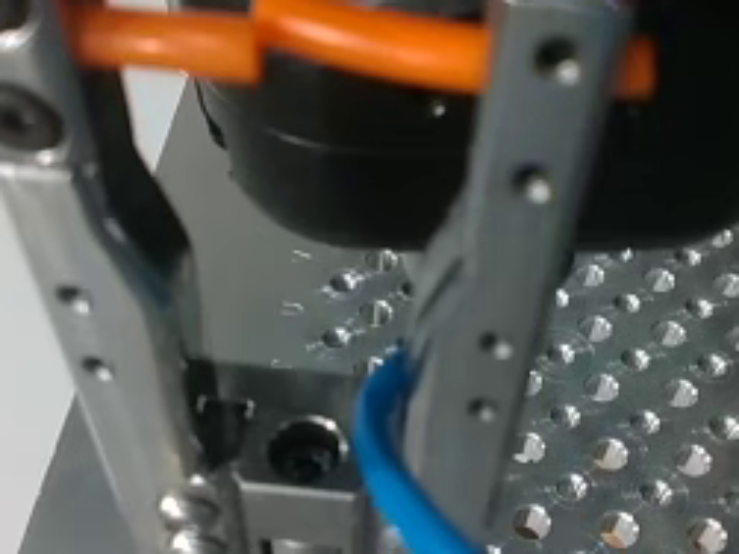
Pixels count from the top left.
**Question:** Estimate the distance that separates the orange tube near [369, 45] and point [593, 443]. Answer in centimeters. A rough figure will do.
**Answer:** 19 cm

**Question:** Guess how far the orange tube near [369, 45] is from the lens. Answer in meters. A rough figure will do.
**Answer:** 0.05 m

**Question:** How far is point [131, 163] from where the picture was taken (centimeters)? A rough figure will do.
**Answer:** 6 cm

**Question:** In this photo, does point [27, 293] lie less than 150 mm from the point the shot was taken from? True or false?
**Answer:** false

